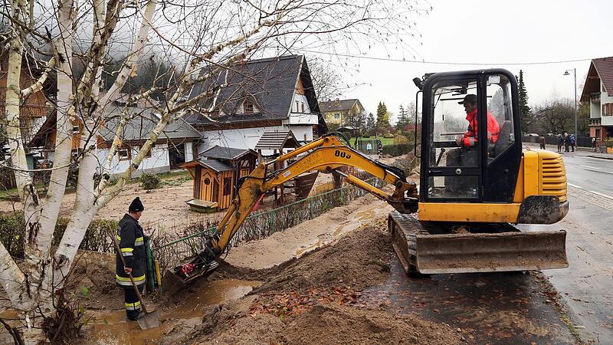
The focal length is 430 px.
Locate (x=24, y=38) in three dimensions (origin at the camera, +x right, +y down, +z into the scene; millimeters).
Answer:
(-2785, -1323, 4289)

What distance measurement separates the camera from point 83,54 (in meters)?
4.85

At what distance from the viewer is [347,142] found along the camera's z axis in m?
7.21

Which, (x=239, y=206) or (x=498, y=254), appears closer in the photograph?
(x=498, y=254)

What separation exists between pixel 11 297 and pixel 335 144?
15.1 ft

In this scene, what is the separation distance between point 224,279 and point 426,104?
4679 mm

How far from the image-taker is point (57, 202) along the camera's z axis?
15.6 ft

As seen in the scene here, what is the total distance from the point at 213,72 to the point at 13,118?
218cm

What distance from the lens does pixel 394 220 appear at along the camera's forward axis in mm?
7414

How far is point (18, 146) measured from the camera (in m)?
4.59

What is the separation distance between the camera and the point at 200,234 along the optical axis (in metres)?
8.23

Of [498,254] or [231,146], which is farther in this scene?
[231,146]

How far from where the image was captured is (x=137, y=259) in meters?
6.42

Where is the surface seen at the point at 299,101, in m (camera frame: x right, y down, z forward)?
(-0.49, -5.30, 32.41)

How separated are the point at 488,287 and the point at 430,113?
263cm

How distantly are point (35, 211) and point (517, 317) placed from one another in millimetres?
5662

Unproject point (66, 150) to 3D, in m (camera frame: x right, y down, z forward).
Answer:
(-2.63, -0.24, 4.75)

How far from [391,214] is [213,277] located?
3.47 metres

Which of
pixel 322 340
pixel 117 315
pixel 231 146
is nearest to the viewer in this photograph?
pixel 322 340

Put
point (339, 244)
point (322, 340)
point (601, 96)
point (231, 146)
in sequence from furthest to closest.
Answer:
point (601, 96) > point (231, 146) > point (339, 244) > point (322, 340)

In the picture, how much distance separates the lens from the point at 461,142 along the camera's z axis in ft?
20.1

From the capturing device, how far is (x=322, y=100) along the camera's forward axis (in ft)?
105
